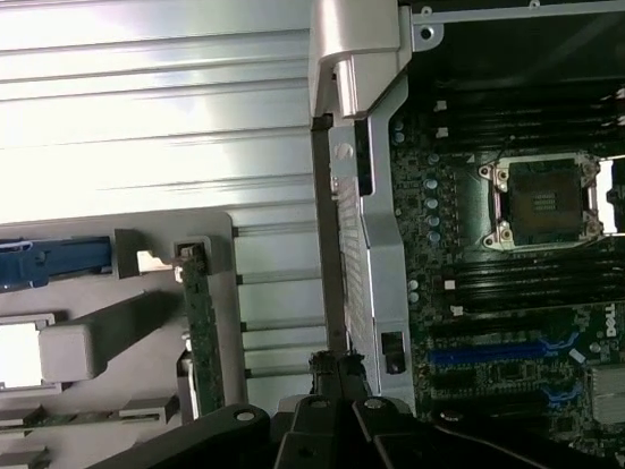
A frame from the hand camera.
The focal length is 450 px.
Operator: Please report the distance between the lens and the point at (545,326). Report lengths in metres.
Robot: 0.354m
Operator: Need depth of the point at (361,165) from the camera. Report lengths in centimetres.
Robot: 21.9cm
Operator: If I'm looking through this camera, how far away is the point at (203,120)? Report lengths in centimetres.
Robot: 36.8cm
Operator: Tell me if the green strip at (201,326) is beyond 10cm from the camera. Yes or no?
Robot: Yes
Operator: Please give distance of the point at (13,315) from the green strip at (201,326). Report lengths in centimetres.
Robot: 17.1cm
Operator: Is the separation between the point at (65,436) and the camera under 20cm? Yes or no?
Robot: No
